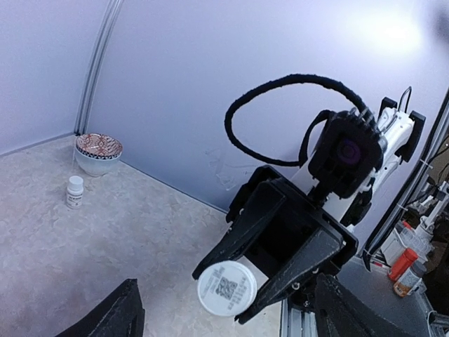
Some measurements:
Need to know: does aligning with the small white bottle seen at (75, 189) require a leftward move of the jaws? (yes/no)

Yes

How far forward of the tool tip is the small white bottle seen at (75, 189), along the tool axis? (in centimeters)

28.6 centimeters

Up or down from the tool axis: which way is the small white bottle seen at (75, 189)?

Down

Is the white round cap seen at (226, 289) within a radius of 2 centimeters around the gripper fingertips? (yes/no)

Yes

